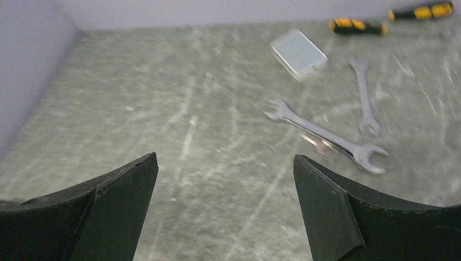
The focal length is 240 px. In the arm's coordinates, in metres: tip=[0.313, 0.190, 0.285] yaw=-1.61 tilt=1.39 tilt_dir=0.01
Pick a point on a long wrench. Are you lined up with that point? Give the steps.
Long wrench: pixel (325, 135)
Going straight down, the gripper lands at: (278, 220)
Offset right in the image ≈ 0.096 m
Offset up in the image ≈ 0.136 m
Image right, in the arm's axes = (cos(yaw), sin(yaw)) = (cos(-1.61), sin(-1.61)) = (-0.039, -0.999)
Image up, in the arm's axes = (-sin(yaw), cos(yaw)) = (0.999, -0.039)
Move = offset right × image right + offset up × image up = 0.096 × (-0.039, -0.999) + 0.136 × (0.999, -0.039) = (0.132, -0.101) m
Goal = tip + move = (0.313, 0.190) + (0.132, -0.101) = (0.445, 0.089) m
Length of the move = √(0.132² + (-0.101)²) = 0.166 m
Lined up (within 0.02 m)? 0.166 ≥ 0.02, so no
